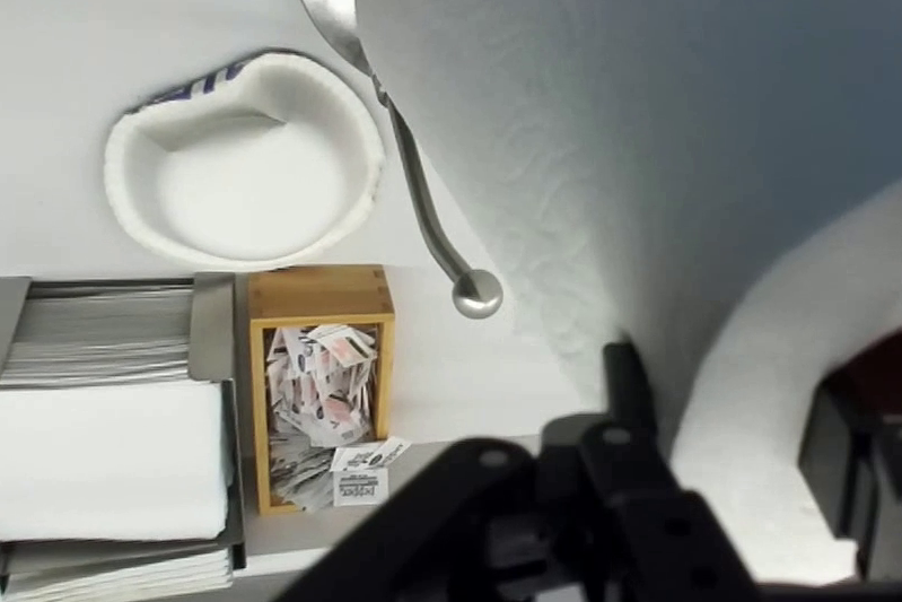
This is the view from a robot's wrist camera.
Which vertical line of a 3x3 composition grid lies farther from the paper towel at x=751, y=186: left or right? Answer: left
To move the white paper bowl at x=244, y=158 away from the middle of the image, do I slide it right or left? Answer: left
